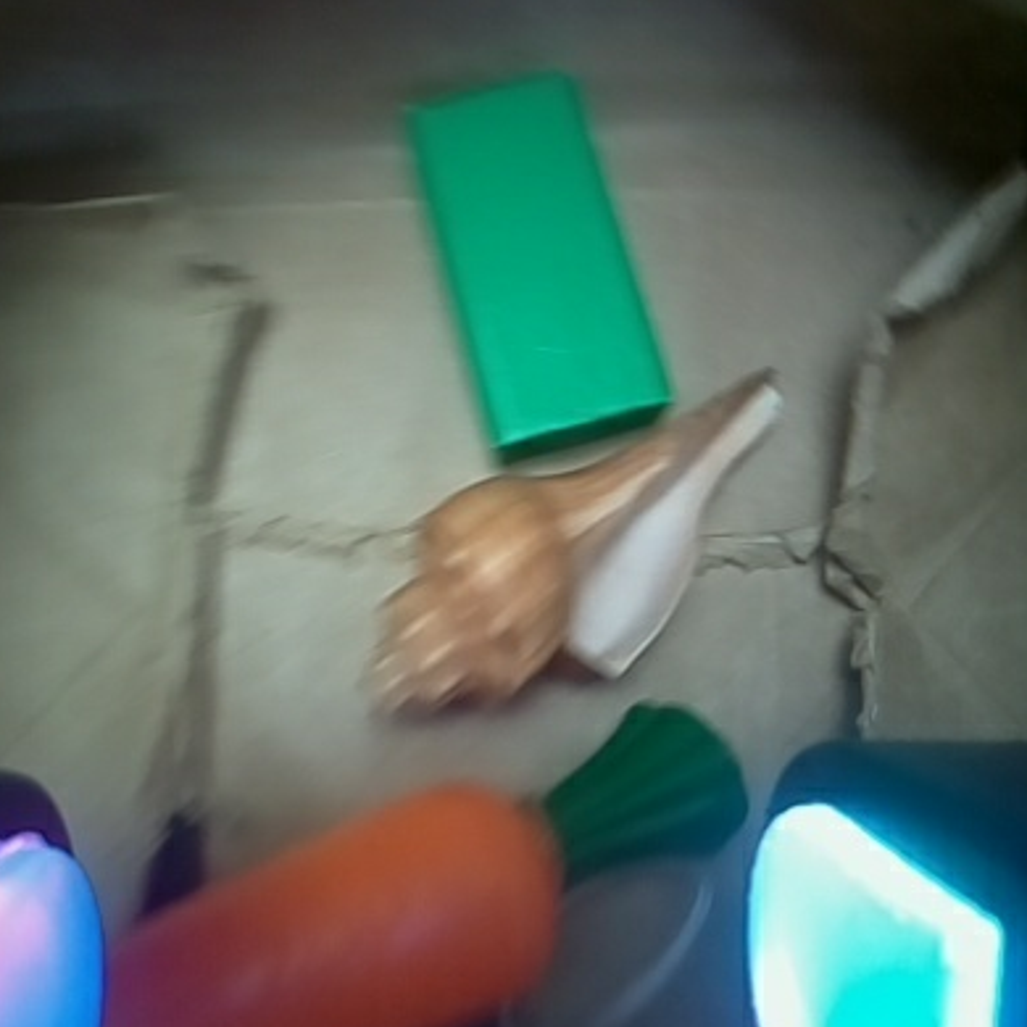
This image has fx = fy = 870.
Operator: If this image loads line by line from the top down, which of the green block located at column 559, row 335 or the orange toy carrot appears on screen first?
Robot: the green block
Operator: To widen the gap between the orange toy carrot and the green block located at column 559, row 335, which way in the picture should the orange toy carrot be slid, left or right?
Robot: left
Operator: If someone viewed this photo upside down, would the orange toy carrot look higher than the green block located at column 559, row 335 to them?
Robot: yes
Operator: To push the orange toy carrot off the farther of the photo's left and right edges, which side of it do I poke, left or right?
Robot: left
